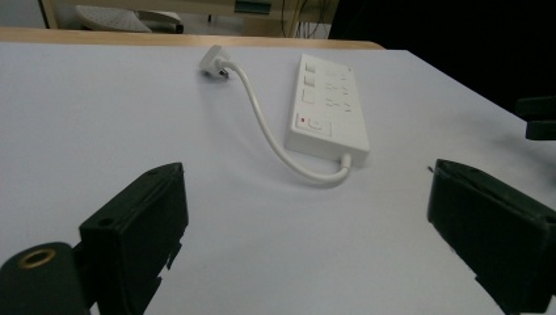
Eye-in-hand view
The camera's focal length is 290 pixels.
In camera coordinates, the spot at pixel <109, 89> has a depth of 12 inches.
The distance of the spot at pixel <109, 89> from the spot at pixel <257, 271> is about 10 inches.
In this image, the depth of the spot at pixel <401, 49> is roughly 49 inches.
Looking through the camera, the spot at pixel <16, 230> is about 7 inches away.
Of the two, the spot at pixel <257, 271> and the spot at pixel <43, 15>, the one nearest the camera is the spot at pixel <257, 271>.
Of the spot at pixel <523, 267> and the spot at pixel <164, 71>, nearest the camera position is the spot at pixel <523, 267>.
